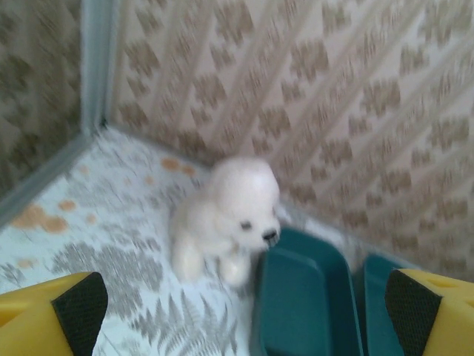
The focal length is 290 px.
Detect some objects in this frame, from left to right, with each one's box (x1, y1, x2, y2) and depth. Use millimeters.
- white plush dog: [170, 157, 280, 287]; 361 mm
- green plastic tray: [250, 228, 363, 356]; 504 mm
- green plastic tray: [364, 254, 404, 356]; 517 mm

